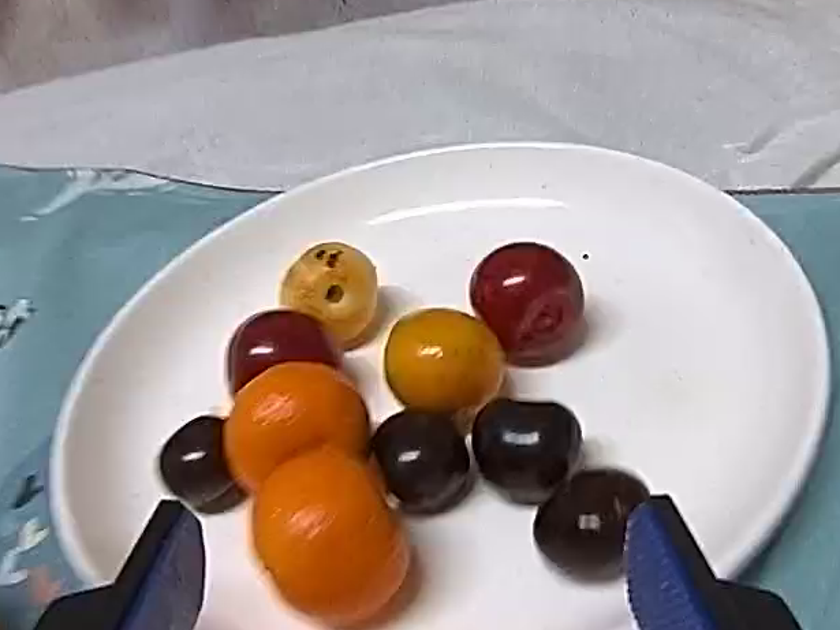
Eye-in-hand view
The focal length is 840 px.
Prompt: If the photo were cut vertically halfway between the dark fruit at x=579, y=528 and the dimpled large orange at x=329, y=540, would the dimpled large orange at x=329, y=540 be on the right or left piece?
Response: Left

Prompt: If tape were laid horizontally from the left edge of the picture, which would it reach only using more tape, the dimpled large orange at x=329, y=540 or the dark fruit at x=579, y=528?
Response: The dark fruit

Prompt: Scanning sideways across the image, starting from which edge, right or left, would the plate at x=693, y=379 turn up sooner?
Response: Right

